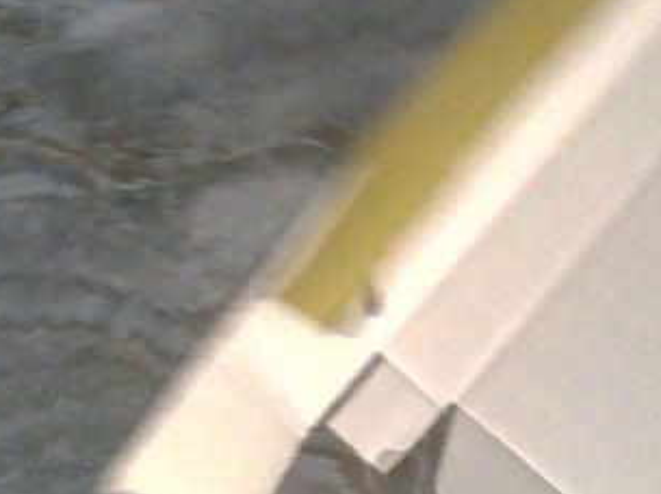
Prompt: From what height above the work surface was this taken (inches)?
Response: 11.2 inches

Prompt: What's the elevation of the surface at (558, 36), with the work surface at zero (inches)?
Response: 6.8 inches

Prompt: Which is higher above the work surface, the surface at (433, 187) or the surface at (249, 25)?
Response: The surface at (433, 187)

